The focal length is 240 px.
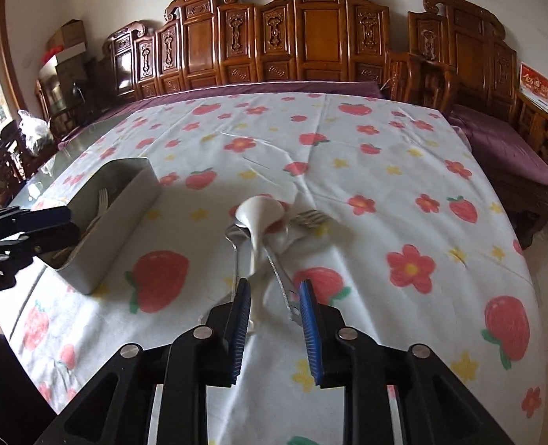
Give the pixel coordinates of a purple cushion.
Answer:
(505,147)

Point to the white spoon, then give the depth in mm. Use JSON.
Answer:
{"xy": [257, 210], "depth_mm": 252}

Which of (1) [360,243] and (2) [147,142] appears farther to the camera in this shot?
(2) [147,142]

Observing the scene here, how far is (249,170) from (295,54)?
1052 mm

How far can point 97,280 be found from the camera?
0.737 feet

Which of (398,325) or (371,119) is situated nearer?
(398,325)

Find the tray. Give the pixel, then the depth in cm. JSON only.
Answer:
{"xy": [127, 167], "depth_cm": 33.7}

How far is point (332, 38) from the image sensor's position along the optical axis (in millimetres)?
925

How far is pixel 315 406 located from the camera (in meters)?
0.14

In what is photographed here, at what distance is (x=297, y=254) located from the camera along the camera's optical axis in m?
0.24

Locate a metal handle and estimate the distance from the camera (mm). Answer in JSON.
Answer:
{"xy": [282, 277], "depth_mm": 219}

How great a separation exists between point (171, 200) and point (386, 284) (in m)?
0.29

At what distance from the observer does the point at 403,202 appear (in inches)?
10.70

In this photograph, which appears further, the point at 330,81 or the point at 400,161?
the point at 330,81

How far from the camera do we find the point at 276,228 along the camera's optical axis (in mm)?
252

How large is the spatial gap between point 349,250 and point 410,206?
11.0 centimetres

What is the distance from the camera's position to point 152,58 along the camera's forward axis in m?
1.20

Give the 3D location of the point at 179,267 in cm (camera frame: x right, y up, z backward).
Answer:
(-10.0, -4.7, -23.9)

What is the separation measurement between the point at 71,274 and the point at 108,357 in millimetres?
99

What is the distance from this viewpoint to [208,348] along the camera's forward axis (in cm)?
7.0

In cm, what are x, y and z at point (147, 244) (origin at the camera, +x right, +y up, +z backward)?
(-15.4, -2.6, -26.7)
